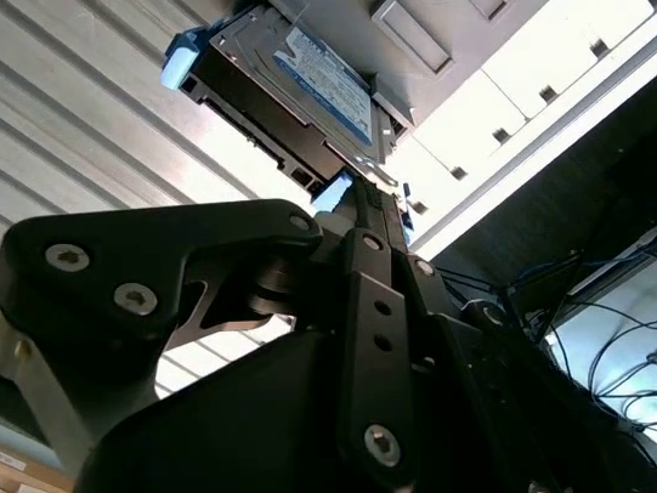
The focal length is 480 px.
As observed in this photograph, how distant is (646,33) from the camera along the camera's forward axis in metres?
0.296

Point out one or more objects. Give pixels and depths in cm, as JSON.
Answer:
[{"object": "disk", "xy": [300, 80], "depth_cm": 20.8}]

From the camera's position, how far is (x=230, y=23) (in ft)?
0.672

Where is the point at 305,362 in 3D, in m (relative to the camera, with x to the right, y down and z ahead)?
(-0.004, 0.019, 0.080)

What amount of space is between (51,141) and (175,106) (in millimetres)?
101

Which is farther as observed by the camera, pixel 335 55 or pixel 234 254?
pixel 335 55

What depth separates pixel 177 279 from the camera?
82 millimetres

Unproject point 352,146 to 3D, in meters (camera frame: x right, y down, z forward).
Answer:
(0.010, -0.042, 0.201)

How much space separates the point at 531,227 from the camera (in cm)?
126.8

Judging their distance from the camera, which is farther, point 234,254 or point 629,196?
point 629,196

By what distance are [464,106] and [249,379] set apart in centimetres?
29.9

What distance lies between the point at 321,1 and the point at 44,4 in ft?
0.584

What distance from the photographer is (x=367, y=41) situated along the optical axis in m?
0.300

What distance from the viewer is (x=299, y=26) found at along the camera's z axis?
27.7 cm

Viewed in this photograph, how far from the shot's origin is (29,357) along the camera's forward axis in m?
0.073

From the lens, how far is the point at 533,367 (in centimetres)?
9.8

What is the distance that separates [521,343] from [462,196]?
0.272m

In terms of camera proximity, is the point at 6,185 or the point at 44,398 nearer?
the point at 44,398
